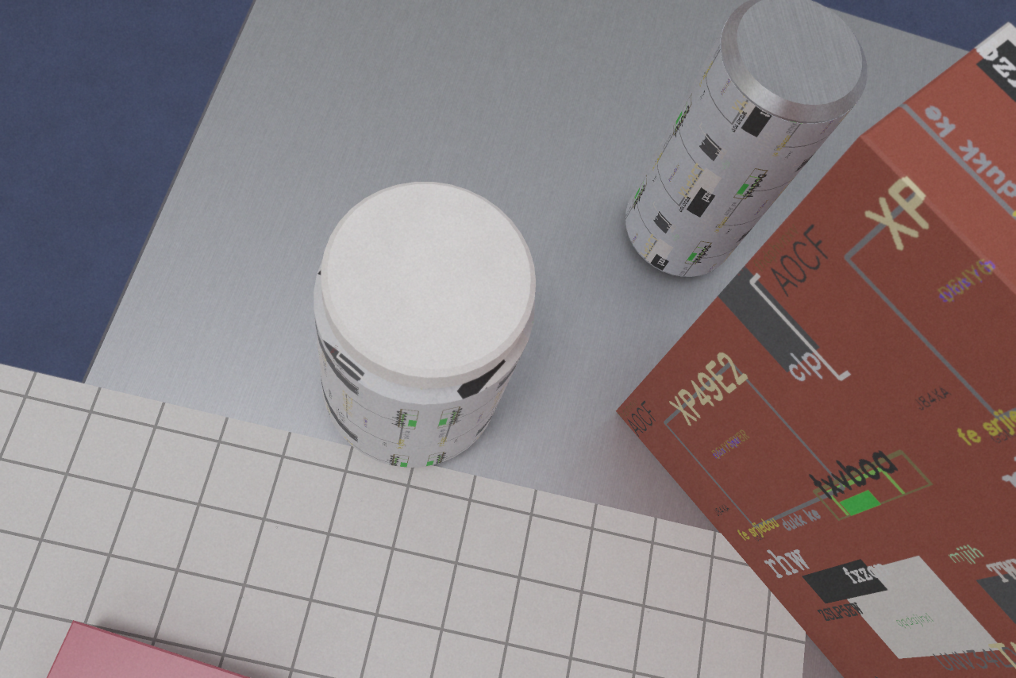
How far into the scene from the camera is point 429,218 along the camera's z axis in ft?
0.999

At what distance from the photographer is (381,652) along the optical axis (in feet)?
1.192

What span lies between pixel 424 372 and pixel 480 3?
0.864 ft

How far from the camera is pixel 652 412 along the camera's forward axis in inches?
15.14

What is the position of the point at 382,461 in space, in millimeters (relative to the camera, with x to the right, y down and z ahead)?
(-50, 49, 382)

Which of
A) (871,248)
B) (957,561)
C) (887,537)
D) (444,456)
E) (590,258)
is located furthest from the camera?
(590,258)

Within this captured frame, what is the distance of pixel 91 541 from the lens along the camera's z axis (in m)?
0.362

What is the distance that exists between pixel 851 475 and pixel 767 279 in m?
0.072

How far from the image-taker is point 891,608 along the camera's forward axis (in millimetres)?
324

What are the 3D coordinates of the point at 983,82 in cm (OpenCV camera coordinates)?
(11.1, -6.0, 22.4)

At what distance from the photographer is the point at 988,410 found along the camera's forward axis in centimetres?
23.2

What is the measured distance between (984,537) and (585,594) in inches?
6.44

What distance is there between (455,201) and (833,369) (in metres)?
0.127

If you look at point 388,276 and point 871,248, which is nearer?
point 871,248

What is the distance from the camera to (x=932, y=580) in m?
0.295

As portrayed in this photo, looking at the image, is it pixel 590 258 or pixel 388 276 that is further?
pixel 590 258

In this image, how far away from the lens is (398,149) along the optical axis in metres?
0.444
